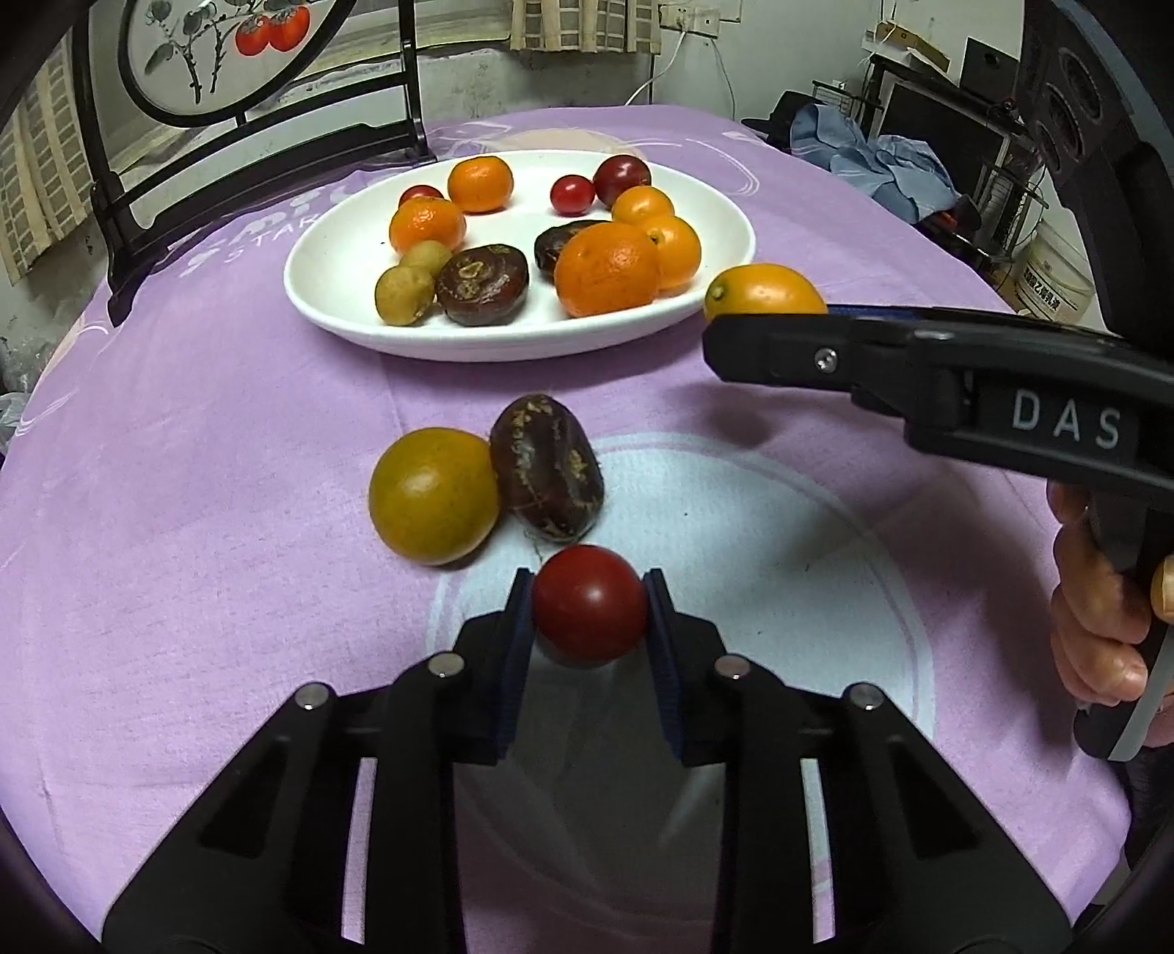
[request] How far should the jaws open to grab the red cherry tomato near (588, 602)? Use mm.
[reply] 28 millimetres
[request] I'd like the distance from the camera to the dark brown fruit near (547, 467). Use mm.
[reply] 117 millimetres
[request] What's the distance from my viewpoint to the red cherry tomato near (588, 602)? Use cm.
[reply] 10.3 centimetres
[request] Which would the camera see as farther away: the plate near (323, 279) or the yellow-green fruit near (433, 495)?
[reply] the plate
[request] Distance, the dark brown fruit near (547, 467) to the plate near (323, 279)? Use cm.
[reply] 18.4 centimetres
